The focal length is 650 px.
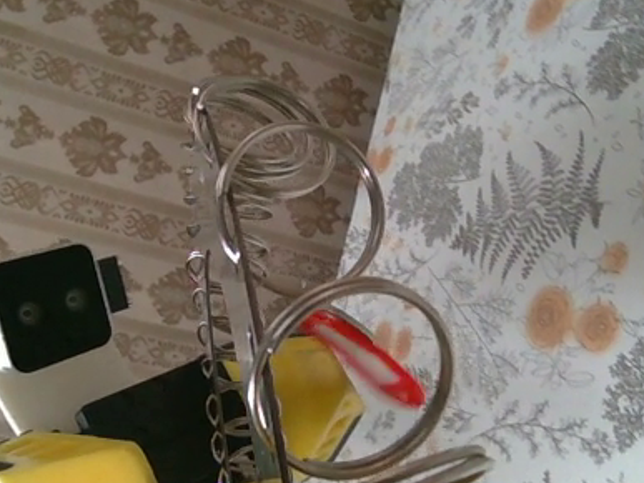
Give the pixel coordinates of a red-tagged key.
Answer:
(363,358)

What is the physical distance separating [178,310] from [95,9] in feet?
1.159

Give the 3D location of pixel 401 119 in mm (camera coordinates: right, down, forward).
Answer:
(82, -126, 685)

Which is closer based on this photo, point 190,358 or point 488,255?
point 488,255

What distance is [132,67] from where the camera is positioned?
0.743 m

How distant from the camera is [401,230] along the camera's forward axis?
2.034ft

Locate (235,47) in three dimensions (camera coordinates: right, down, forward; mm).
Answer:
(-104, -231, 784)

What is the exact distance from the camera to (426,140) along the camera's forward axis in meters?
0.620

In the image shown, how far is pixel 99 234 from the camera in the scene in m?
0.729

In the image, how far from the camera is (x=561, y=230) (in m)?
0.415

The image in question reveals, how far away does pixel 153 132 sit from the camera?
751 mm

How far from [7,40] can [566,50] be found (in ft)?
1.862

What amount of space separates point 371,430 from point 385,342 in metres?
0.080

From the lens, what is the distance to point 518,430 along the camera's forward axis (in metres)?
0.403

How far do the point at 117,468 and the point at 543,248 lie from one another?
0.339 metres

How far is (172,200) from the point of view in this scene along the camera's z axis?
29.85 inches

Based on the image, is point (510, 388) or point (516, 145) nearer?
point (510, 388)

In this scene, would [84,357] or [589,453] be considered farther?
[589,453]
